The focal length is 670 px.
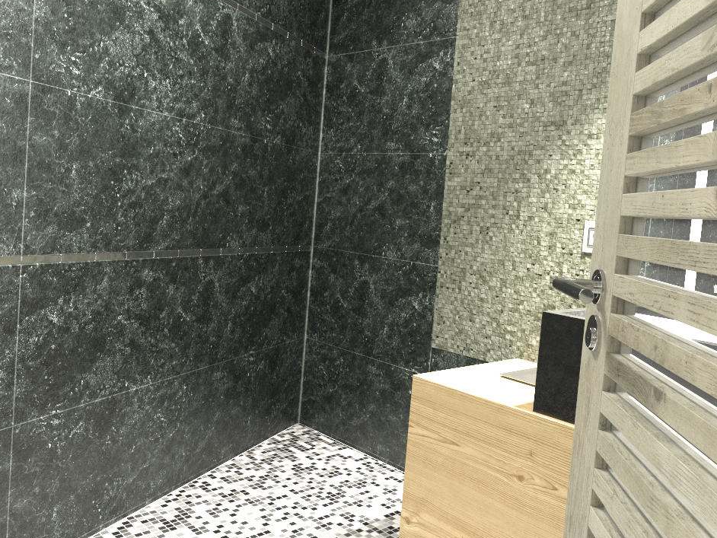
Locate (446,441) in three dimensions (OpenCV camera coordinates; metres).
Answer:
(0.31, 0.61, 2.33)

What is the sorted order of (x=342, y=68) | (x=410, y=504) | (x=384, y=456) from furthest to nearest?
(x=342, y=68) → (x=384, y=456) → (x=410, y=504)

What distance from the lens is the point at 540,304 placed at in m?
2.77

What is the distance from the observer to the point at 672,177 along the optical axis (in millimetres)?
887

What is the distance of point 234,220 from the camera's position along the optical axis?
3290 millimetres

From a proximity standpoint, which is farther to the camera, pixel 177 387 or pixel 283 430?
pixel 283 430

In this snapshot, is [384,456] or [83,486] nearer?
[83,486]

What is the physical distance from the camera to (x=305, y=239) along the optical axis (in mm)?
3954

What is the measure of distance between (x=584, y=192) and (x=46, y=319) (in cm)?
201

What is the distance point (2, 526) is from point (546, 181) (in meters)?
2.31

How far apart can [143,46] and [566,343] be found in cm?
191

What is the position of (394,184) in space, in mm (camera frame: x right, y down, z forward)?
(191, -443, 3485)

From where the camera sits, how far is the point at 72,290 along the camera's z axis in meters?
2.47

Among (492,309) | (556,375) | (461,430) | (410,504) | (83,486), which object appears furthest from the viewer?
(492,309)

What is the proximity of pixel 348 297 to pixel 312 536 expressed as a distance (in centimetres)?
138

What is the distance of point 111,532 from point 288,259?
1.61 m

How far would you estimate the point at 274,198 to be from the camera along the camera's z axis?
360 cm

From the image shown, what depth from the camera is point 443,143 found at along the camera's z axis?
127 inches

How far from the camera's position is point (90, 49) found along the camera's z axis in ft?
7.93

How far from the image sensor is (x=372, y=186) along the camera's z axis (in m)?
3.62

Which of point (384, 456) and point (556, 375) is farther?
point (384, 456)

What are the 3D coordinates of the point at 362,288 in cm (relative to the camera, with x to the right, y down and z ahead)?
(3, 10, 368)

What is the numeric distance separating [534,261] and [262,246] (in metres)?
1.45
